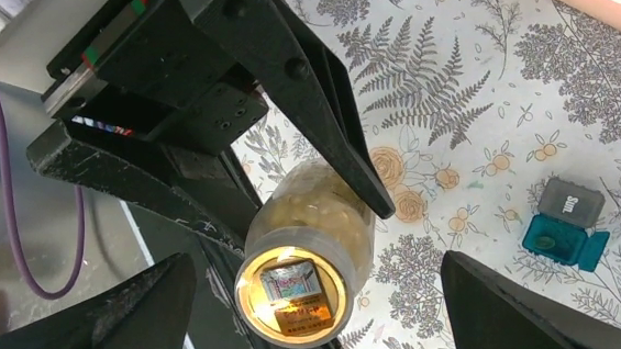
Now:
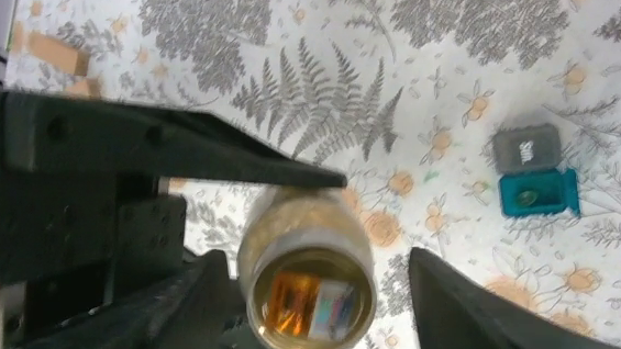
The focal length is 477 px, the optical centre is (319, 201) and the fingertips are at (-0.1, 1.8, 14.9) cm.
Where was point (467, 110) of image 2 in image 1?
[536, 149]
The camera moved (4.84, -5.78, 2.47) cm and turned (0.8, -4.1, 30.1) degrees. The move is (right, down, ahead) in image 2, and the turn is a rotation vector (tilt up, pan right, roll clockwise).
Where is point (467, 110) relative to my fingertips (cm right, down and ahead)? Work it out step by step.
Same point in image 1: (536, 149)
Lens distortion: small
Without the rotation = (536, 149) rotated by (-0.8, 4.1, -30.1) degrees = (520, 40)
Disparity in y = 40 − 110 = -70 px
Pixels from centre = 40 − 201 = -161 px
Depth = (focal length × move down − pixels from centre × move ahead) ÷ disparity = (477 × (-5.78) − (-161) × 2.47) ÷ (-70) = (-2757.06 − (-397.67)) ÷ (-70) = -2359.39 ÷ (-70) = 33.7 cm
Right of the camera = (x − centre x) × depth ÷ focal length = (467 − 319) × 33.7 ÷ 477 = 10.5 cm
Down from the camera = (y − centre y) × depth ÷ focal length = (110 − 201) × 33.7 ÷ 477 = -6.4 cm
Offset = (right, down, depth) − fingertips = (10.5, -6.4, 33.7) − (-0.1, 1.8, 14.9) = (10.6, -8.2, 18.8) cm
Is that point where the fingertips would close? no
